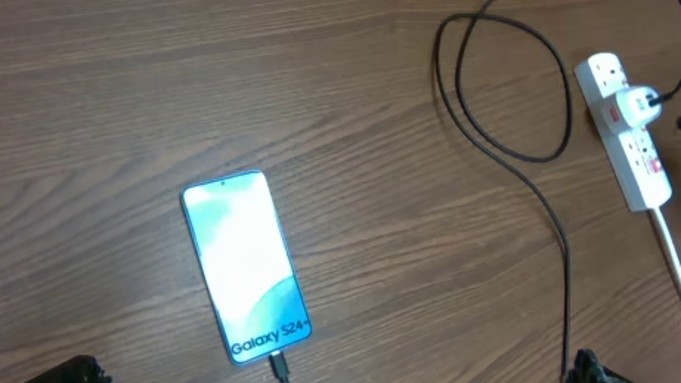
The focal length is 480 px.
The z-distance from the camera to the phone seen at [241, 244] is 0.42 metres.
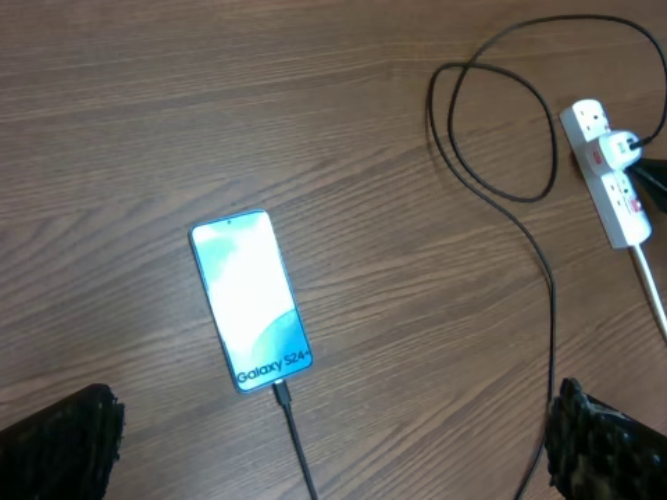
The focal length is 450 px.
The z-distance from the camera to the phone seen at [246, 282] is 0.42 metres.
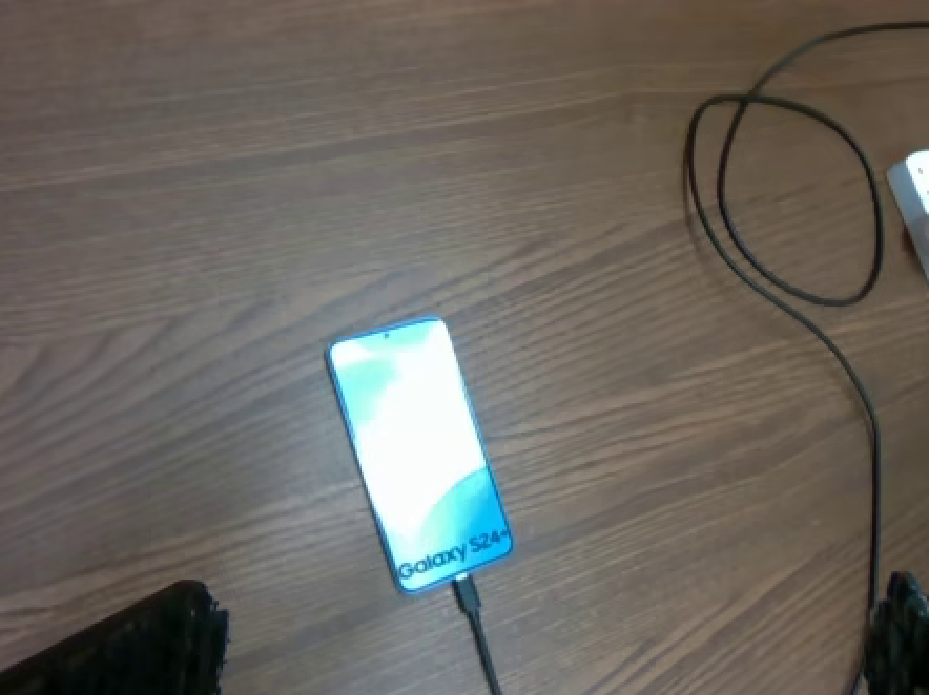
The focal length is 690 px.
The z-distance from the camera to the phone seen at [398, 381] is 0.42 metres.
